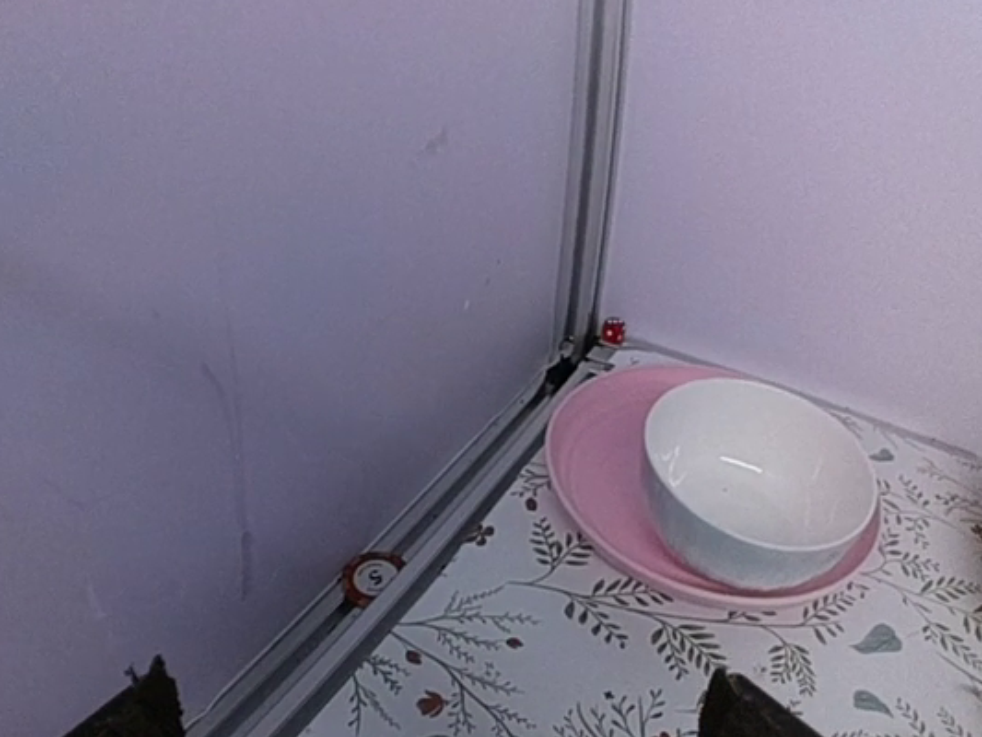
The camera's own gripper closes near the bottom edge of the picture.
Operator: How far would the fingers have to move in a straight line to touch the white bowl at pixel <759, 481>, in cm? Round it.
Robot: I'd put it at 26 centimetres.
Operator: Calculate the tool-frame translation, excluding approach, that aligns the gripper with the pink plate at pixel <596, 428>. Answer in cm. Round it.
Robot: The gripper should go 9 centimetres right and 8 centimetres down.
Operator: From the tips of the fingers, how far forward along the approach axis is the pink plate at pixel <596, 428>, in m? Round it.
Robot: Around 0.25 metres forward.
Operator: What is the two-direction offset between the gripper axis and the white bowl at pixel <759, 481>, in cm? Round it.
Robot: In the gripper's frame, pointing the fingers straight at the white bowl at pixel <759, 481> calls for a shift of 16 centimetres right and 7 centimetres down.
